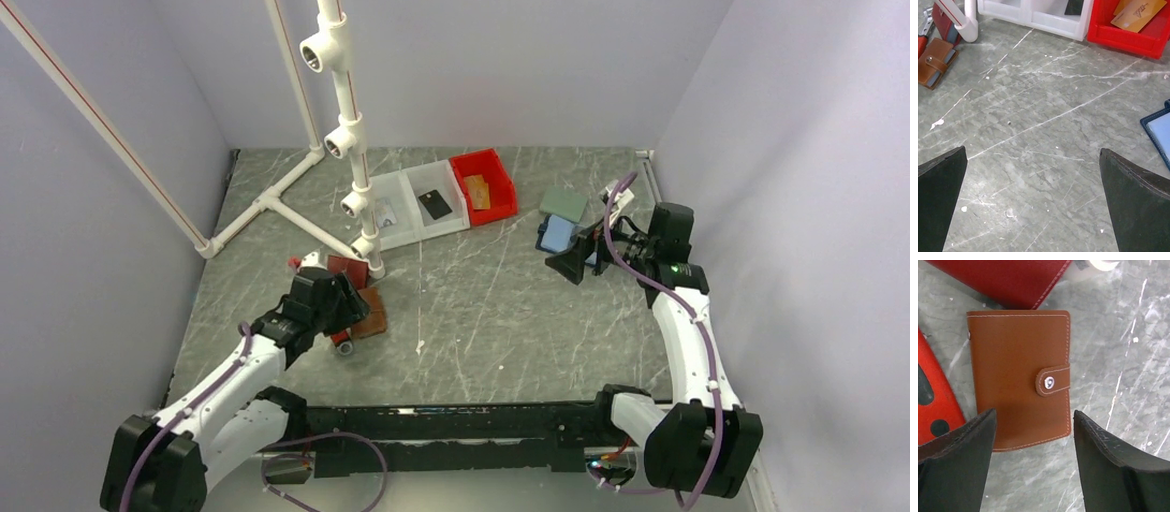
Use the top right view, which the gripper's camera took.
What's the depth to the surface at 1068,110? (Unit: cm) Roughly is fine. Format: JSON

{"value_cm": 38}

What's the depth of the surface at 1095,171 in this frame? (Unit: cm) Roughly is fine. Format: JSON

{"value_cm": 34}

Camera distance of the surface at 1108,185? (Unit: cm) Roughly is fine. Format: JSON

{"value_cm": 13}

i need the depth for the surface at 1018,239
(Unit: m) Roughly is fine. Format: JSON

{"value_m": 0.33}

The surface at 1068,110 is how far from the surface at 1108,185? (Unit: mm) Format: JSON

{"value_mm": 257}

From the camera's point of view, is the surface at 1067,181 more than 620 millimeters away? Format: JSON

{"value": false}

